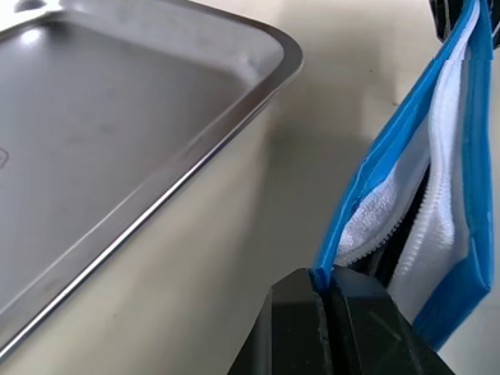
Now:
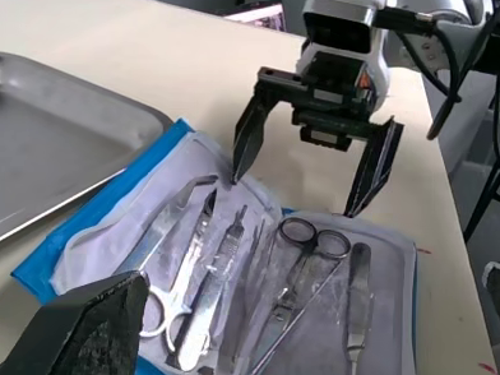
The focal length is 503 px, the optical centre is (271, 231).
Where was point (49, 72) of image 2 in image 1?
out of view
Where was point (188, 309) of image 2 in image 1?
hidden
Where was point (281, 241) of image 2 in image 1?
hidden
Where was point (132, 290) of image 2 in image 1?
on the gripper
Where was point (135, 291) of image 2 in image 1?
on the gripper
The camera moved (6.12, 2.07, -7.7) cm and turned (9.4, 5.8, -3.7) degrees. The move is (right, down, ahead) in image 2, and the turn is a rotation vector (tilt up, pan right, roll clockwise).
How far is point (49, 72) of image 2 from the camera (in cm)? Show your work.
In image 1: out of view, so can't triangulate
Estimated depth ≈ 40.3 cm
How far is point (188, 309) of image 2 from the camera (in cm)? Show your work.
In image 1: hidden, so can't triangulate
Estimated depth ≈ 23.1 cm
